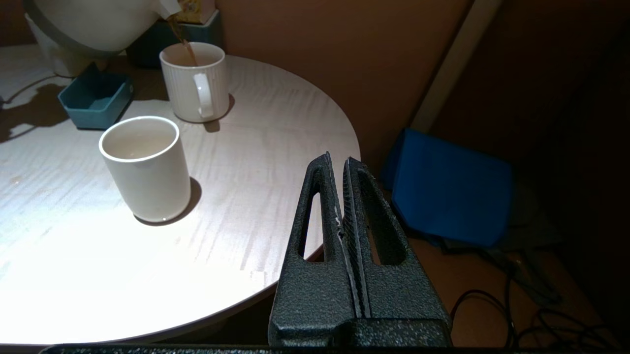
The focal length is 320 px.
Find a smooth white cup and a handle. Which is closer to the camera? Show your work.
Smooth white cup: pixel (141, 148), depth ≈ 34.8 cm
Handle: pixel (206, 112), depth ≈ 47.4 cm
Depths: 34.8 < 47.4
Closer to the camera: smooth white cup
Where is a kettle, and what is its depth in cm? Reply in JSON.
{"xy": [95, 27], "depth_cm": 41.4}
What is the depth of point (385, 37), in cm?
70.5
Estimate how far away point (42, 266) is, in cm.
31.4
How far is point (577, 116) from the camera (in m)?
0.701
